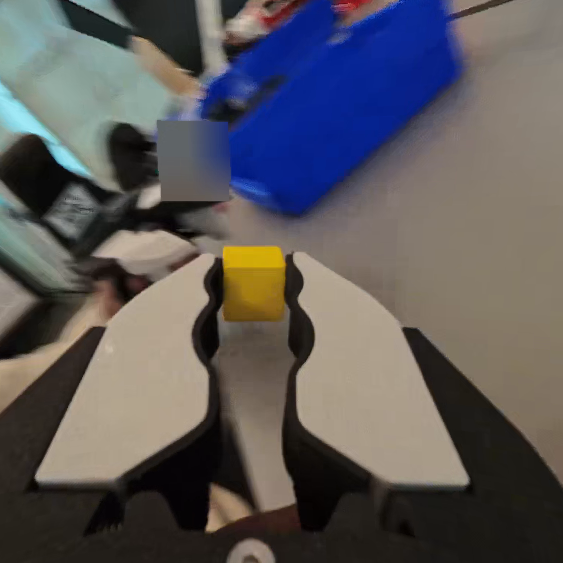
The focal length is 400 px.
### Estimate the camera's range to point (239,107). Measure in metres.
~1.143m

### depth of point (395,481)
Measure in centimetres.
~6.3cm

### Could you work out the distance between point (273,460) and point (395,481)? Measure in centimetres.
~20.0cm

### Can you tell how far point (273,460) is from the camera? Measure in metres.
~0.245m

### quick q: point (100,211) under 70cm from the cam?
Yes

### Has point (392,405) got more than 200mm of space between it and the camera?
No

